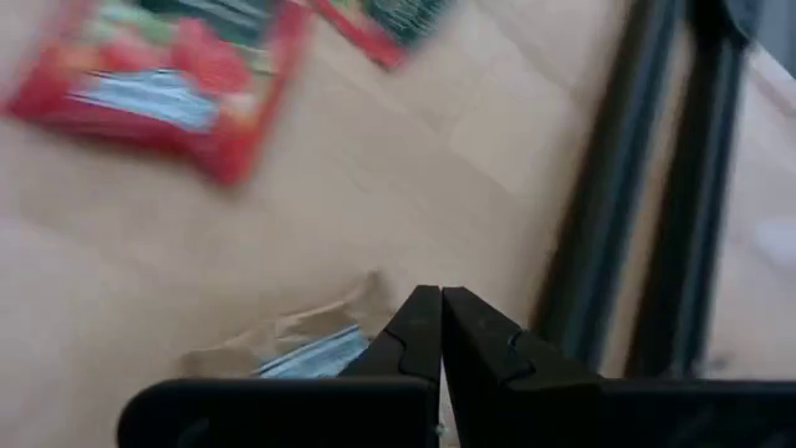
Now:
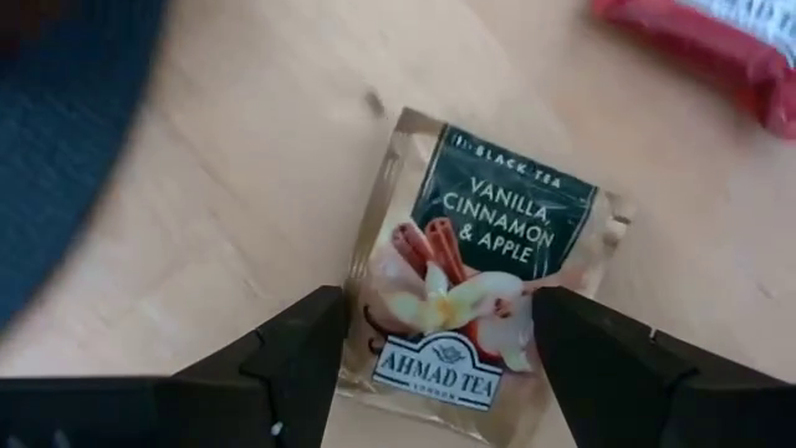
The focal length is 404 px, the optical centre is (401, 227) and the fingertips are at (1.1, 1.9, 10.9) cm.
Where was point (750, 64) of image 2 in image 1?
[157, 134]
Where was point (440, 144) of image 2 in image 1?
out of view
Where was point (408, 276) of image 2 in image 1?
out of view
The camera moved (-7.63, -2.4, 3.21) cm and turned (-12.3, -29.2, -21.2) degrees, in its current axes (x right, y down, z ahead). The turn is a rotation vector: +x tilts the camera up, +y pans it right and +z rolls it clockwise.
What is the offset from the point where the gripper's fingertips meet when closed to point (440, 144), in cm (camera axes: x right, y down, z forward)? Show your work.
Match in image 1: out of view, so can't triangulate
Depth ≈ 9.5 cm
Right of the camera = (x - centre x) × depth / focal length = (440 - 401) × 9.5 / 404 = 0.9 cm
Down from the camera = (y - centre y) × depth / focal length = (144 - 227) × 9.5 / 404 = -2.0 cm
Offset = (right, down, depth) - fingertips = (0.9, -2.0, 9.5) - (1.1, 1.9, 10.9) = (-0.2, -3.9, -1.4) cm
Between the fingers? no
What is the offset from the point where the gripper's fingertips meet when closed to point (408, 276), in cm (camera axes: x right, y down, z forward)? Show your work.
Match in image 1: out of view, so can't triangulate
Depth ≈ 9.9 cm
Right of the camera = (x - centre x) × depth / focal length = (408 - 401) × 9.9 / 404 = 0.2 cm
Down from the camera = (y - centre y) × depth / focal length = (276 - 227) × 9.9 / 404 = 1.2 cm
Offset = (right, down, depth) - fingertips = (0.2, 1.2, 9.9) - (1.1, 1.9, 10.9) = (-0.9, -0.7, -1.0) cm
Between the fingers? yes
